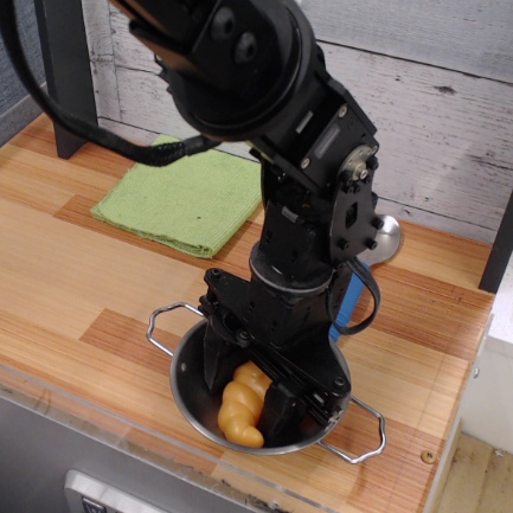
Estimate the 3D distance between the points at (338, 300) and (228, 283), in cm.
6.1
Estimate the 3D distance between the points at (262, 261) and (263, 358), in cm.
6.4
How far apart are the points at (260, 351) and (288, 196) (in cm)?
9.7
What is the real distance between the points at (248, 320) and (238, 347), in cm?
3.2
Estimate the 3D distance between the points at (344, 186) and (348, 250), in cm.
4.6
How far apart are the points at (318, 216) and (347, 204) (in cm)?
1.9
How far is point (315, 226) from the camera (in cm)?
30.4
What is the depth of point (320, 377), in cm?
34.8
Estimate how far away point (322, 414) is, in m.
0.35
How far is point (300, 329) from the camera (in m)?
0.36
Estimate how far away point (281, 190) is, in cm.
32.1
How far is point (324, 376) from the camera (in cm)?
34.9
